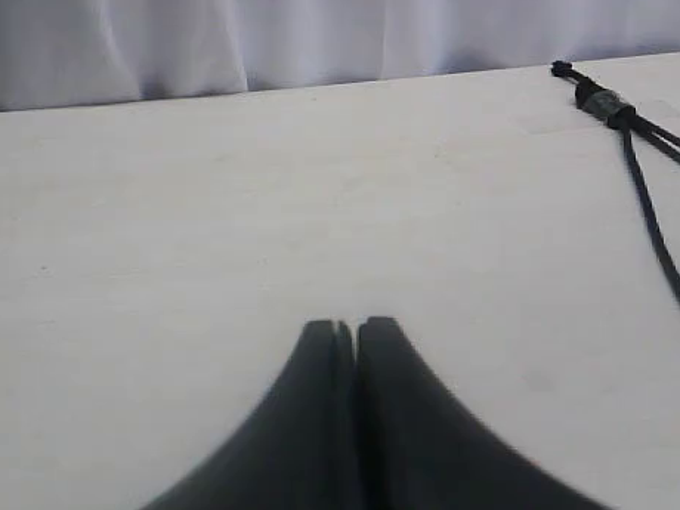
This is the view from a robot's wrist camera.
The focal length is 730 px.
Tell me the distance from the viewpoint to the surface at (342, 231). 48.9 centimetres
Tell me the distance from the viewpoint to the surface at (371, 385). 9.6 centimetres
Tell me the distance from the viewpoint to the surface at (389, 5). 63.6 centimetres
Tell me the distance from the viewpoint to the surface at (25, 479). 34.3 centimetres
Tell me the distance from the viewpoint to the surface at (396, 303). 43.3 centimetres
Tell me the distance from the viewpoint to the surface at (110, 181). 54.3 centimetres
